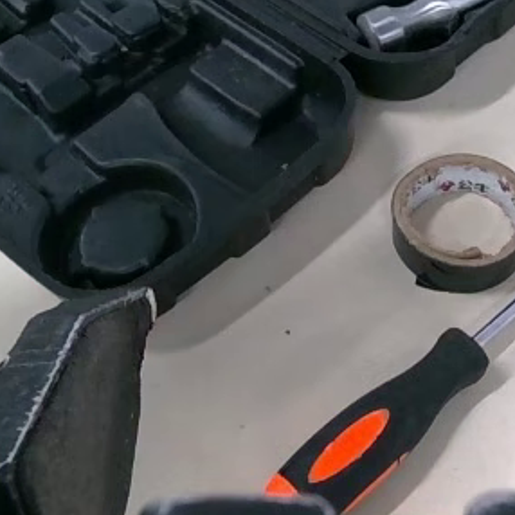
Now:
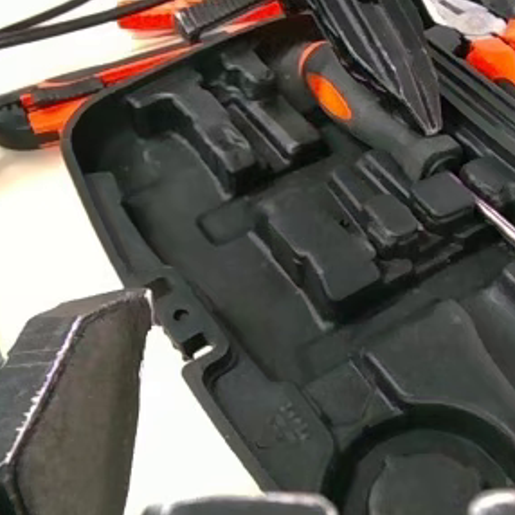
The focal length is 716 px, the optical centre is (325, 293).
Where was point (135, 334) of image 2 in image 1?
on the gripper
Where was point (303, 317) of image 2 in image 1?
[40, 136]
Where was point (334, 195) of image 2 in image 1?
[55, 37]
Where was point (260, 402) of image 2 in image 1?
out of view
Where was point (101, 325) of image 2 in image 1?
on the gripper
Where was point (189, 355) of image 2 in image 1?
out of view
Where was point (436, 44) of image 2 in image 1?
out of view
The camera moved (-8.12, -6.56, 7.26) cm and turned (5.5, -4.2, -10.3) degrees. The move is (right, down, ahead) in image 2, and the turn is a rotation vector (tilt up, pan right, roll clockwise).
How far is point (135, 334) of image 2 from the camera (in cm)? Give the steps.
In image 1: it moves with the camera, so can't triangulate
Depth ≈ 9.4 cm
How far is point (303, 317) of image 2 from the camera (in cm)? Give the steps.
In image 1: (40, 136)
Lens distortion: small
Corrected for the turn = (40, 136) rotated by (-5.5, 4.2, 10.3) degrees = (129, 168)
Disparity in x = 129 - 303 = -174 px
Pixels from centre = 129 - 325 = -196 px
Depth = (focal length * move right - pixels from centre * move ahead) / disparity = (716 * (-8.12) - (-196) * 7.26) / (-174) = (-5813.92 - (-1422.96)) / (-174) = -4390.96 / (-174) = 25.2 cm
